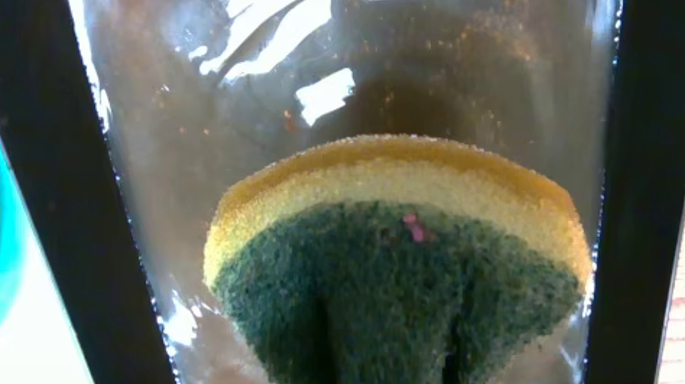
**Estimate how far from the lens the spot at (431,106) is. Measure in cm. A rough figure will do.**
16cm

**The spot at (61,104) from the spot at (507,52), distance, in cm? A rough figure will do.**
14cm

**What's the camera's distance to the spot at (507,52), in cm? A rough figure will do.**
15cm

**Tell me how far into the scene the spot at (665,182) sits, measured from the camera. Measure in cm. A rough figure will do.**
13cm

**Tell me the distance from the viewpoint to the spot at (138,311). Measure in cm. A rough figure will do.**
19cm

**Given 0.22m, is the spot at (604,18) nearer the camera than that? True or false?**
true

